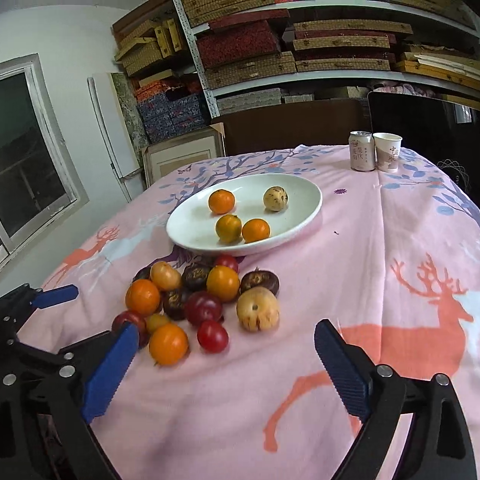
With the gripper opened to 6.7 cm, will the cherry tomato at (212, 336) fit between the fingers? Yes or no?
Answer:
yes
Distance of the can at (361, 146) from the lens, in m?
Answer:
Roughly 0.42 m.
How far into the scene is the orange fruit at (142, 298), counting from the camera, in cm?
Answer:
25 cm, roughly.
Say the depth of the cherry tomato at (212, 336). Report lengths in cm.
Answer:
It's 20 cm away.
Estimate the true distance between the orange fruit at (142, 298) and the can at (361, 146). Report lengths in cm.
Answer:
Straight line: 52 cm.
